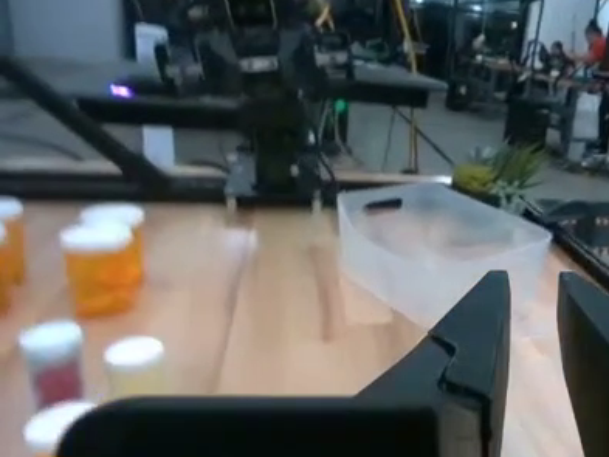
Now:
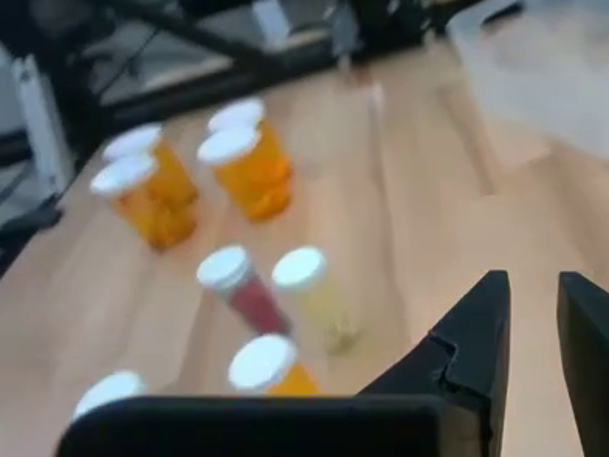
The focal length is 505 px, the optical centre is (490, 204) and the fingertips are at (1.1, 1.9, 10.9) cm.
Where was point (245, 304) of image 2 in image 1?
[51, 383]
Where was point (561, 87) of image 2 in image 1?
[412, 267]
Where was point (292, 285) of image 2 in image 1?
[123, 366]
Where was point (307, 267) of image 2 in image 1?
[146, 353]
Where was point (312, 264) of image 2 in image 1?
[152, 351]
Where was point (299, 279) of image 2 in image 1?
[136, 362]
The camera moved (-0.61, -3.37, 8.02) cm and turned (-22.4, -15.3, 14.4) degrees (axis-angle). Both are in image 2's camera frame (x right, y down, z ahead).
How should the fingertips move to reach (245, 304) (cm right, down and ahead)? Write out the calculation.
Same point in image 1: (51, 383)
Lens distortion: small
With the camera's turn undone = (51, 383) rotated by (22.4, 15.3, -14.4) degrees = (291, 234)
Disparity in y = 234 - 304 = -70 px
Pixels from centre = 234 - 204 = 30 px
Depth = (focal length × move down - pixels from centre × move ahead) / disparity = (505 × (-3.37) - 30 × 8.02) / (-70) = (-1701.85 - 240.6) / (-70) = -1942.45 / (-70) = 27.7 cm
Right of the camera = (x - centre x) × depth / focal length = (245 - 490) × 27.7 / 505 = -13.4 cm
Down from the camera = (y - centre y) × depth / focal length = (304 - 204) × 27.7 / 505 = 5.5 cm
Offset = (right, down, depth) - fingertips = (-13.4, 5.5, 27.7) - (1.1, 1.9, 10.9) = (-14.5, 3.6, 16.8) cm
Between the fingers? no
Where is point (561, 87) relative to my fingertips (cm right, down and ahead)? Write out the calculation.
Same point in image 1: (412, 267)
Lens distortion: small
With the camera's turn undone = (412, 267) rotated by (22.4, 15.3, -14.4) degrees = (541, 68)
Disparity in x = 541 - 561 = -20 px
Pixels from centre = 541 - 490 = 51 px
Depth = (focal length × move right - pixels from centre × move ahead) / disparity = (505 × (-0.61) - 51 × 8.02) / (-20) = (-308.05 - 409.02) / (-20) = -717.07 / (-20) = 35.9 cm
Right of the camera = (x - centre x) × depth / focal length = (561 - 490) × 35.9 / 505 = 5.0 cm
Down from the camera = (y - centre y) × depth / focal length = (87 - 204) × 35.9 / 505 = -8.3 cm
Offset = (right, down, depth) - fingertips = (5.0, -8.3, 35.9) - (1.1, 1.9, 10.9) = (3.9, -10.2, 25.0) cm
Between the fingers? no
